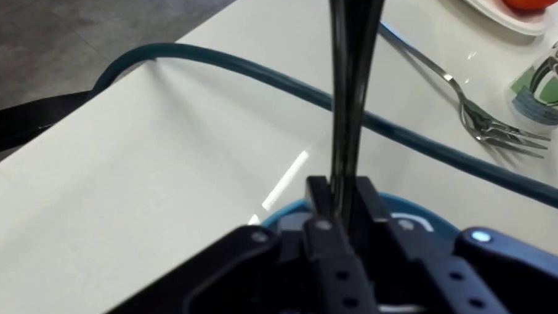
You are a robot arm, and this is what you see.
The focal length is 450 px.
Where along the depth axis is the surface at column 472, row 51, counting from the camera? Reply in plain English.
By my estimate, the surface at column 472, row 51 is 0.472 m from the camera.
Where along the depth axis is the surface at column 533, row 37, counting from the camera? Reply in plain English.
By my estimate, the surface at column 533, row 37 is 0.562 m from the camera.
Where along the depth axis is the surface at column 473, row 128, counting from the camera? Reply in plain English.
By my estimate, the surface at column 473, row 128 is 0.398 m from the camera.
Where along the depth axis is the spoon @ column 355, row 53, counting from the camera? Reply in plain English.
By my estimate, the spoon @ column 355, row 53 is 0.137 m from the camera.
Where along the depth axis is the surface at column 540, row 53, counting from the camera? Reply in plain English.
By my estimate, the surface at column 540, row 53 is 0.547 m from the camera.
